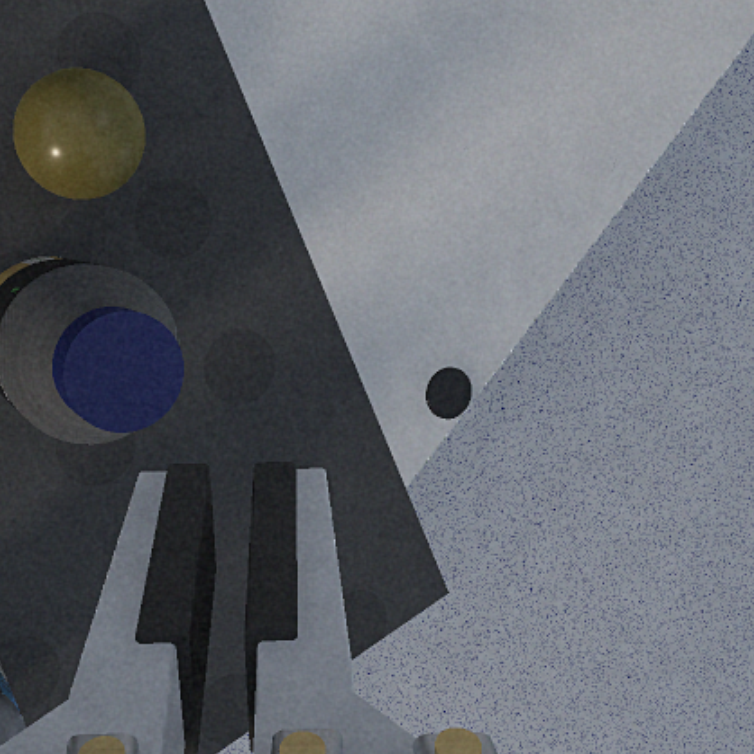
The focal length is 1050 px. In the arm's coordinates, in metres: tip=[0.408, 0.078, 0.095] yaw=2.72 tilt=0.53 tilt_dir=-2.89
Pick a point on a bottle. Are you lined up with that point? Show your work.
Bottle: pixel (76, 347)
Where the gripper would land: (71, 398)
Error right in the picture ≈ 0.001 m
Error up in the picture ≈ 0.012 m
Picture right, in the arm's axes = (cos(yaw), sin(yaw)) = (cos(2.72), sin(2.72)) = (-0.912, 0.409)
Picture up, in the arm's axes = (-sin(yaw), cos(yaw)) = (-0.409, -0.912)
Move = error right × picture right + error up × picture up = 0.001 × (-0.912, 0.409) + 0.012 × (-0.409, -0.912) = (-0.006, -0.011) m
Target = tip + move = (0.408, 0.078) + (-0.006, -0.011) = (0.402, 0.067) m
Length of the move = √((-0.006)² + (-0.011)²) = 0.013 m
Lined up (within 0.02 m)? 0.013 < 0.02, so yes
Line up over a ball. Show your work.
Ball: pixel (78, 134)
Where the gripper would land: (71, 398)
Error right in the picture ≈ 0.019 m
Error up in the picture ≈ 0.065 m
Picture right, in the arm's axes = (cos(yaw), sin(yaw)) = (cos(2.72), sin(2.72)) = (-0.912, 0.409)
Picture up, in the arm's axes = (-sin(yaw), cos(yaw)) = (-0.409, -0.912)
Move = error right × picture right + error up × picture up = 0.019 × (-0.912, 0.409) + 0.065 × (-0.409, -0.912) = (-0.044, -0.052) m
Target = tip + move = (0.408, 0.078) + (-0.044, -0.052) = (0.364, 0.026) m
Length of the move = √((-0.044)² + (-0.052)²) = 0.068 m
Lined up before the move (within 0.02 m)? 0.068 ≥ 0.02, so no
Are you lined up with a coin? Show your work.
Coin: pixel (448, 392)
Where the gripper would land: (71, 398)
Error right in the picture ≈ 0.171 m
Error up in the picture ≈ -0.031 m
Picture right, in the arm's axes = (cos(yaw), sin(yaw)) = (cos(2.72), sin(2.72)) = (-0.912, 0.409)
Picture up, in the arm's axes = (-sin(yaw), cos(yaw)) = (-0.409, -0.912)
Move = error right × picture right + error up × picture up = 0.171 × (-0.912, 0.409) + (-0.031) × (-0.409, -0.912) = (-0.143, 0.098) m
Target = tip + move = (0.408, 0.078) + (-0.143, 0.098) = (0.265, 0.176) m
Length of the move = √((-0.143)² + 0.098²) = 0.173 m
Lined up (within 0.02 m)? 0.173 ≥ 0.02, so no
